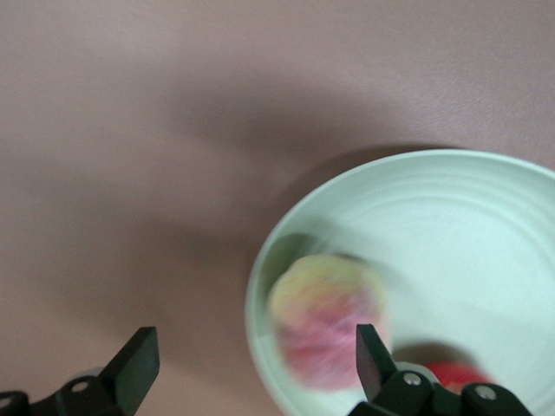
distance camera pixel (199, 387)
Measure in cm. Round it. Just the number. 28
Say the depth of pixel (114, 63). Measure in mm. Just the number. 230
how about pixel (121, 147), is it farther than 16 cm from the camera yes
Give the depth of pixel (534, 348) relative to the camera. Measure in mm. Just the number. 208
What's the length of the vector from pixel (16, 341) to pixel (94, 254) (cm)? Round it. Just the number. 15
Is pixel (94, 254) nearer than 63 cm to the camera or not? yes
